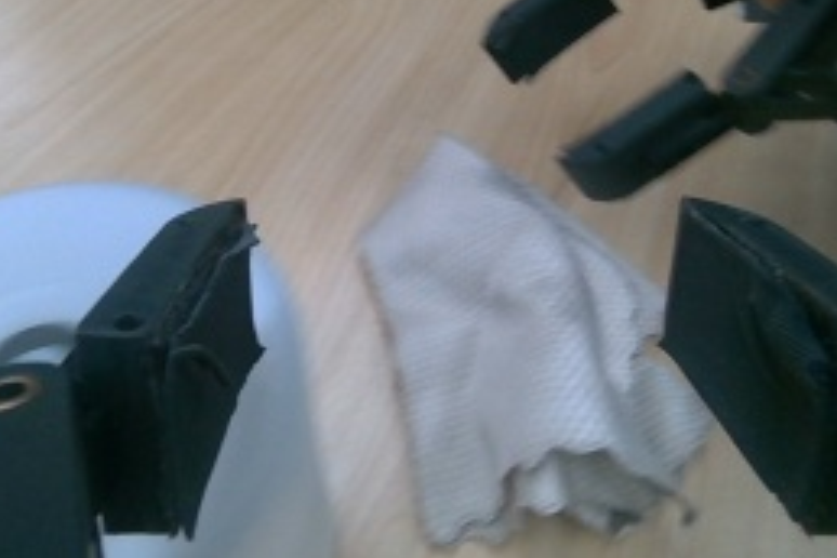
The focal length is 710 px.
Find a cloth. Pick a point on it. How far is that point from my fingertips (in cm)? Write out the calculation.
Where the fingertips would meet: pixel (446, 254), depth: about 11.4 cm
Cloth: pixel (559, 426), depth: about 19.9 cm
Forward = object depth - fingertip depth = 19.9 - 11.4 = 8.5 cm
Right of the fingertips: about 3.9 cm
Down from the fingertips: about 5.4 cm
Total distance = sqrt(forward^2 + right^2 + down^2) = sqrt(8.5^2 + 3.9^2 + 5.4^2) = 10.8 cm
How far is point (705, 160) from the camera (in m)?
0.310
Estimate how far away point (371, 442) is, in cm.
22.4
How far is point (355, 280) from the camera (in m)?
0.263
